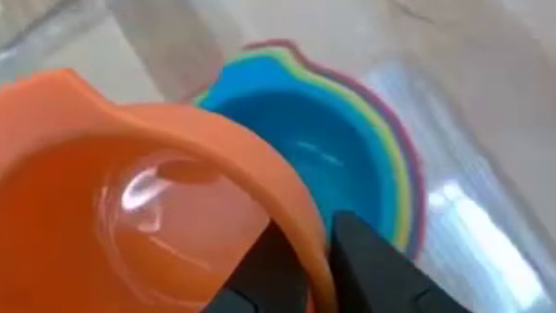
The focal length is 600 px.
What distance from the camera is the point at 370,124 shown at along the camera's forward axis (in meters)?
0.16

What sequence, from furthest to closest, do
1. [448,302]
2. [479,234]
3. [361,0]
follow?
[361,0]
[479,234]
[448,302]

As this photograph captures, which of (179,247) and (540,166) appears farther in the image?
(540,166)

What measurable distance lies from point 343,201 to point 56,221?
8.0cm

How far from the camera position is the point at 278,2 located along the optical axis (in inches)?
9.83

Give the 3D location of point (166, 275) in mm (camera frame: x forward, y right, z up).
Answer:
(120, -23, -24)

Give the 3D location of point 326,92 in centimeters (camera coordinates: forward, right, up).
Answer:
(16.5, 1.3, 1.7)

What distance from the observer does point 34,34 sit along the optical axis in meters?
0.28

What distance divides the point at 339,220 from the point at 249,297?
3.5 cm

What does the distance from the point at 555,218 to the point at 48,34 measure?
225mm

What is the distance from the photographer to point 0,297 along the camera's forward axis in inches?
4.24

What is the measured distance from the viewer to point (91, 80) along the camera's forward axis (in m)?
0.26

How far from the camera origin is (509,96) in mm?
219

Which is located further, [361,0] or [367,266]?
[361,0]

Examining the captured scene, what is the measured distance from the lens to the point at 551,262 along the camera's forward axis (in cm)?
20.4

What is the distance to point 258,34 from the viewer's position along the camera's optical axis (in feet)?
0.81

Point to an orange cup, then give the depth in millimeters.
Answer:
(100,236), 119 millimeters

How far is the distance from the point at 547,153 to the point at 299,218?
15.4cm
